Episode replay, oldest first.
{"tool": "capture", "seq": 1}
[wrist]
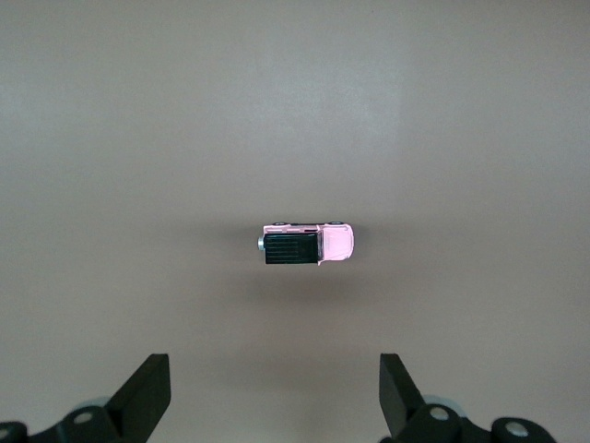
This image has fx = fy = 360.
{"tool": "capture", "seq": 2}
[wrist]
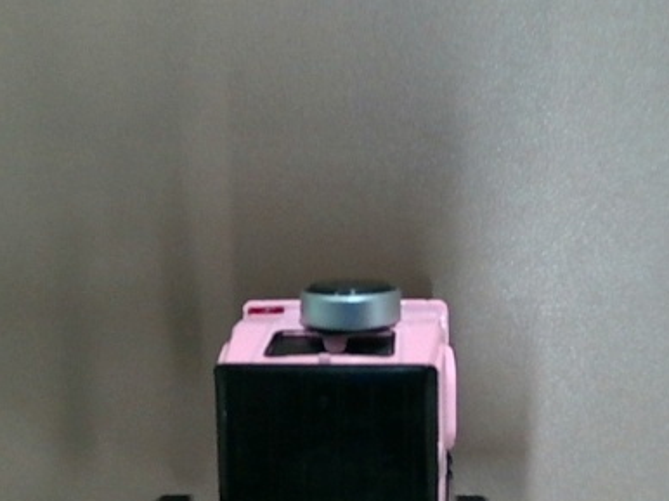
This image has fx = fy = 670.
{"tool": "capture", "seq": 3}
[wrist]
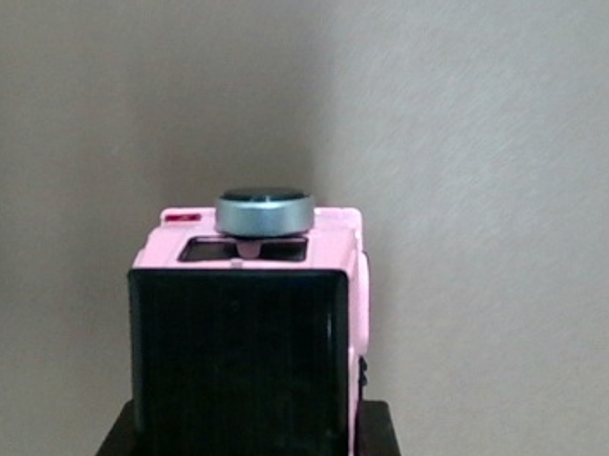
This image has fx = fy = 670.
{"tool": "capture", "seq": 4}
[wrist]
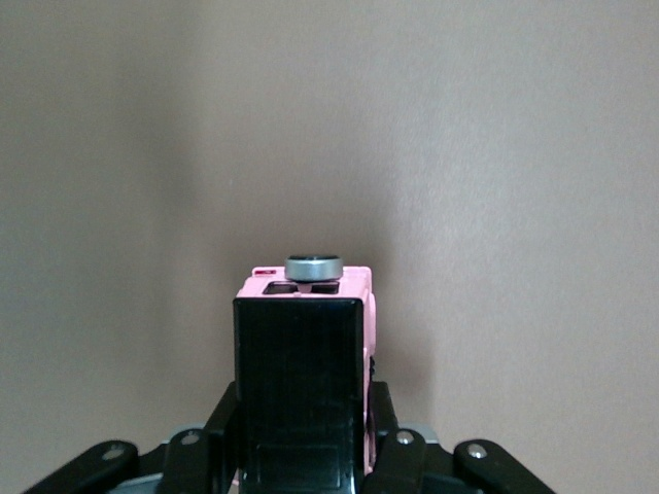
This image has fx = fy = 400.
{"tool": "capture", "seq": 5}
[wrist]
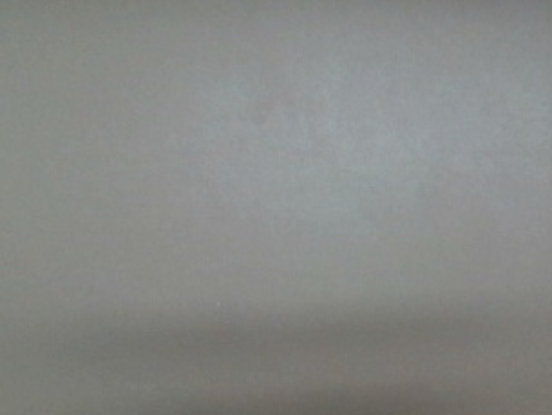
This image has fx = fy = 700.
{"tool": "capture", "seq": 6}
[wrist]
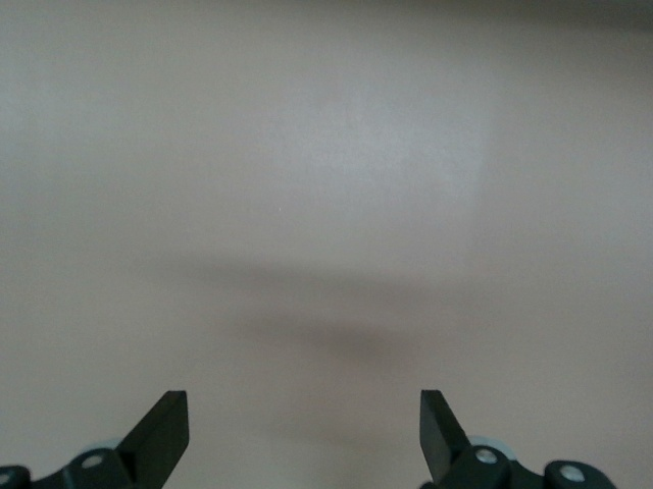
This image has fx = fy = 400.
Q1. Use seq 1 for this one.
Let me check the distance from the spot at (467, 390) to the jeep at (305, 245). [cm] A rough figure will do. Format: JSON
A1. {"estimate_cm": 36}

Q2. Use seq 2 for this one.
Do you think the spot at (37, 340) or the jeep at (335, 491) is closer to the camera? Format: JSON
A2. {"estimate": "jeep at (335, 491)"}

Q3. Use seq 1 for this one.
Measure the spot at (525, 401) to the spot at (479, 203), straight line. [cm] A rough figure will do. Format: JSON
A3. {"estimate_cm": 33}

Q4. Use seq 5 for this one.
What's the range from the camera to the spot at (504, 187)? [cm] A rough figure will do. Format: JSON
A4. {"estimate_cm": 55}

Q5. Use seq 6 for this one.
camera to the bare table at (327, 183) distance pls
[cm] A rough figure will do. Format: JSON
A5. {"estimate_cm": 56}

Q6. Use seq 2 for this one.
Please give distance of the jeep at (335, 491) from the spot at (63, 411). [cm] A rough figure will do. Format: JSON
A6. {"estimate_cm": 9}

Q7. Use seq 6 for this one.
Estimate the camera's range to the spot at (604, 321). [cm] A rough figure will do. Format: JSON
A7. {"estimate_cm": 57}

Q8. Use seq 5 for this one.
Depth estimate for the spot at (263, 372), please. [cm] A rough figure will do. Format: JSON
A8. {"estimate_cm": 57}

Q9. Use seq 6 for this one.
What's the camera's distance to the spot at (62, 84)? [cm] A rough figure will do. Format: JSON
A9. {"estimate_cm": 56}

